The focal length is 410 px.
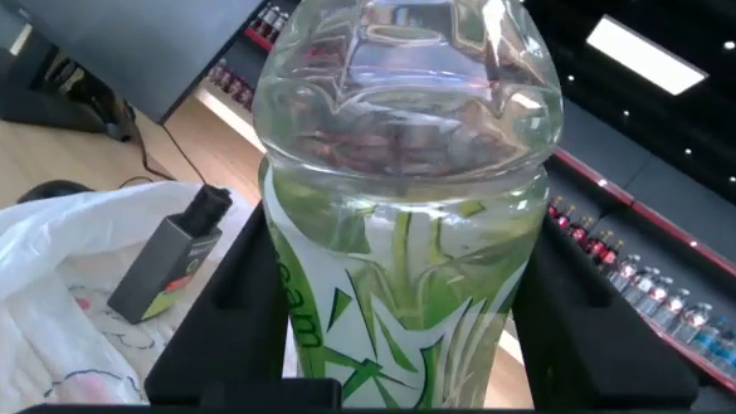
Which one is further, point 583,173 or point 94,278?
point 583,173

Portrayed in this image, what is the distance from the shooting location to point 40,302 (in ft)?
0.988

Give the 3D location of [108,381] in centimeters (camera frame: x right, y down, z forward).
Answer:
(-18.2, 12.3, 29.0)

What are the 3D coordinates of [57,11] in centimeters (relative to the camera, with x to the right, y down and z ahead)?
(-44.1, -27.7, 57.7)

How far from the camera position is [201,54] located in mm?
570

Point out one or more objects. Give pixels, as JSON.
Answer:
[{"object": "bottle", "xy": [400, 214]}]

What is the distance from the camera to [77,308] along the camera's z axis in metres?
0.329

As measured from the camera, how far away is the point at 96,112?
28.24 inches

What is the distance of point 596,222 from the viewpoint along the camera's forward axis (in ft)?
6.091

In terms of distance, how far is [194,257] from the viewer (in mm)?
340

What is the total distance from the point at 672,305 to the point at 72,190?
2.010m

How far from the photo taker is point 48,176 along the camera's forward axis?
47.9 cm

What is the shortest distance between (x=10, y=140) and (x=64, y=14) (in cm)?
20.8

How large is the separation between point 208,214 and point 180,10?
394mm

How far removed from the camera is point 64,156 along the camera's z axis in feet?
1.784

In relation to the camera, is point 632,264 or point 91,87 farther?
point 632,264

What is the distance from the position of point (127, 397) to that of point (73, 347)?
0.055 m

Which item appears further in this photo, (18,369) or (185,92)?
(185,92)
